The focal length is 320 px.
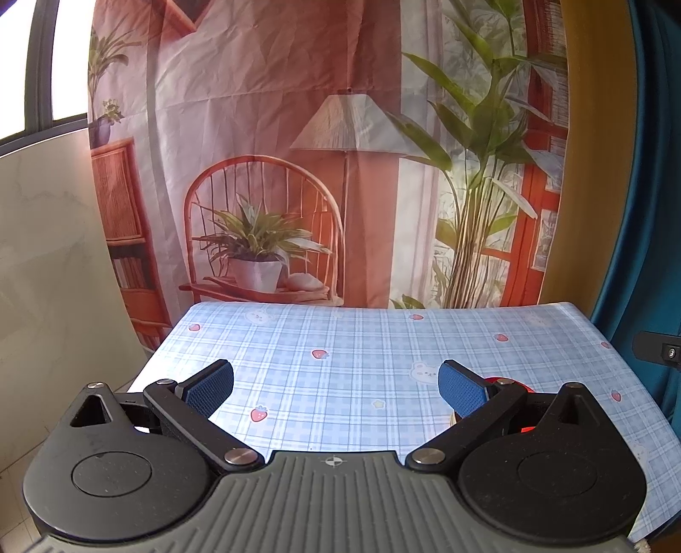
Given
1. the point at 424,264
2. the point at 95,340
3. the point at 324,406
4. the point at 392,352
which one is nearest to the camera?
the point at 324,406

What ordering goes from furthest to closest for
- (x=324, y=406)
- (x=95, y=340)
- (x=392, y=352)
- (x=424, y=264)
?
(x=95, y=340) > (x=424, y=264) > (x=392, y=352) > (x=324, y=406)

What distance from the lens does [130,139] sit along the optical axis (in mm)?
586

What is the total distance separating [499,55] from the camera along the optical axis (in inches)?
17.51

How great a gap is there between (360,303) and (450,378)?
0.630 m

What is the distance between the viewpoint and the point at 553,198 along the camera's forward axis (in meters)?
0.568

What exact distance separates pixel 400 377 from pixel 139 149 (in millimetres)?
735

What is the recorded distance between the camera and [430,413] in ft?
1.354

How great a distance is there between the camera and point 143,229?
69.9 cm

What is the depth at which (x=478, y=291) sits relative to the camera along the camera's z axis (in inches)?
27.61

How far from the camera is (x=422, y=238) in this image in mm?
657

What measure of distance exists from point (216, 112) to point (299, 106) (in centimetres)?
17.6

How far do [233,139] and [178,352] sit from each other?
1.424 feet

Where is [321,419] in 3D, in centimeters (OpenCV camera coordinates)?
(-1.9, 18.5, 41.3)

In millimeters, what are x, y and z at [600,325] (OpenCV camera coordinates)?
(705, 108, 623)

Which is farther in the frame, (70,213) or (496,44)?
(70,213)

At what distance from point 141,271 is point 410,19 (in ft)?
2.898

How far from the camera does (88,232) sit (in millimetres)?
779

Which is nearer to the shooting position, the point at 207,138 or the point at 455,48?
the point at 455,48

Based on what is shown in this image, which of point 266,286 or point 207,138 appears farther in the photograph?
point 266,286

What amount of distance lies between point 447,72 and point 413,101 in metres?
0.097

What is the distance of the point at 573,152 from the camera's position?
1.676ft

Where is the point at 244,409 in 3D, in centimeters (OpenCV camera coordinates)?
(-13.0, 18.1, 42.5)
